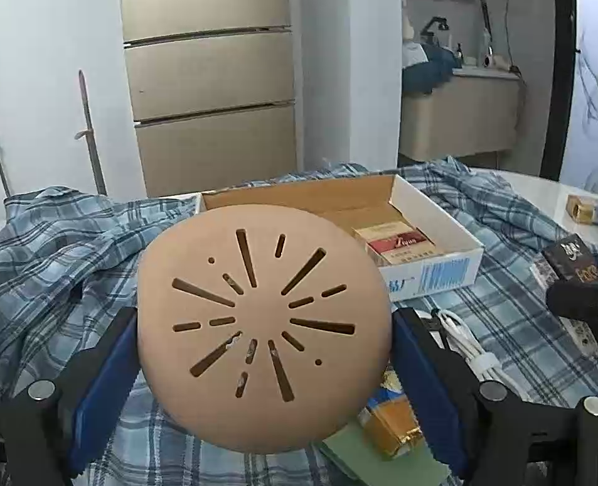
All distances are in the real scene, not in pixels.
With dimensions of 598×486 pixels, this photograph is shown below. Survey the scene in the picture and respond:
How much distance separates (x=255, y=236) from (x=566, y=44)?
219.5 centimetres

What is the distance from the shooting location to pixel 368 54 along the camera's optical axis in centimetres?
130.6

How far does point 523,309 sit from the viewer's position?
0.972 feet

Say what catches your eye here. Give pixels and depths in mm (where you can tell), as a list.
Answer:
- green card (393, 466): 180 mm
- fridge (205, 37): 1009 mm
- box (430, 272): 307 mm
- white cable (467, 345)

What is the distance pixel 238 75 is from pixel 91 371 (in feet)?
3.843

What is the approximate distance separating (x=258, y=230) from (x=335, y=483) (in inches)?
5.97

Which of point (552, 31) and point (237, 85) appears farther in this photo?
point (552, 31)

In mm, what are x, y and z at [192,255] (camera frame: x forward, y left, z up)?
(112, 31, -4)

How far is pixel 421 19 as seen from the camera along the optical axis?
1.734 meters

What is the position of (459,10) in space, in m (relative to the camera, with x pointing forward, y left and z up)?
(1.785, -0.956, 1.300)

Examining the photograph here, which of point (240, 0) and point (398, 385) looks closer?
point (398, 385)

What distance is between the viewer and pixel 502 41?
5.916 feet

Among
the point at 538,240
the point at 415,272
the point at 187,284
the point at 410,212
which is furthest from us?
the point at 410,212

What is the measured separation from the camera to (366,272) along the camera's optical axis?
11.5cm

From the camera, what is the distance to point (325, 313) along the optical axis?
0.106m

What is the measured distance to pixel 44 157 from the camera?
1397 millimetres

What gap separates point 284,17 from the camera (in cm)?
106.3

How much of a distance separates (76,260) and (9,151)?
4.960ft
